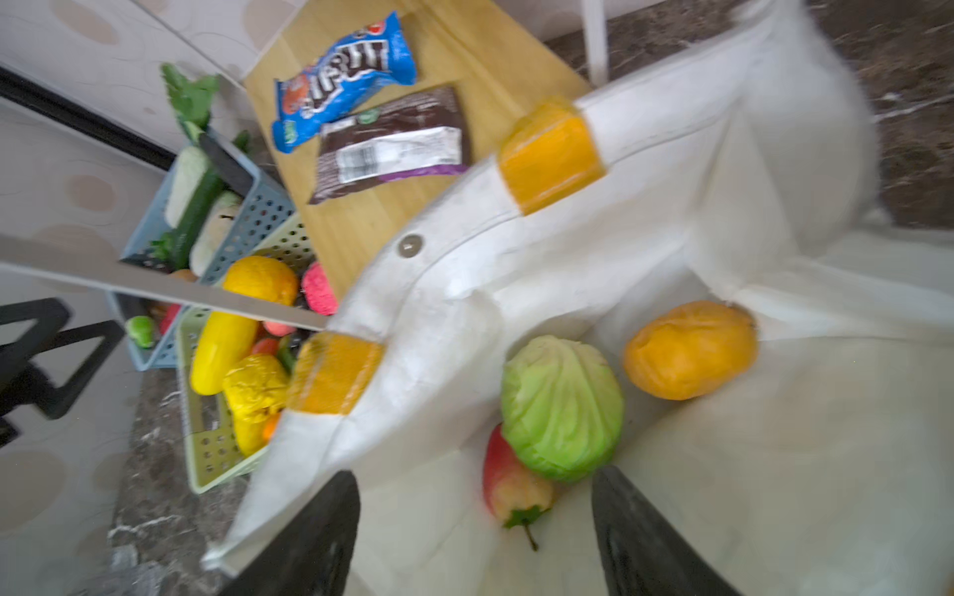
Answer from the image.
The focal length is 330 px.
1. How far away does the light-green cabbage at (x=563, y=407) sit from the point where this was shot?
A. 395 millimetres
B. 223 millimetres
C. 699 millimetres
B.
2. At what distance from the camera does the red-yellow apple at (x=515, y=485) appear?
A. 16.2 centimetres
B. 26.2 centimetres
B.
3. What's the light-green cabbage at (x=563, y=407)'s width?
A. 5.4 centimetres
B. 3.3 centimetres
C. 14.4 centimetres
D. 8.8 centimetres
D.
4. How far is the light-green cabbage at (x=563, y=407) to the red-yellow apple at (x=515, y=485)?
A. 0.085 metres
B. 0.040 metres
A.
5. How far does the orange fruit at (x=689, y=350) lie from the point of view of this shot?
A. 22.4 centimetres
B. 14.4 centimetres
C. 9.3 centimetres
A.
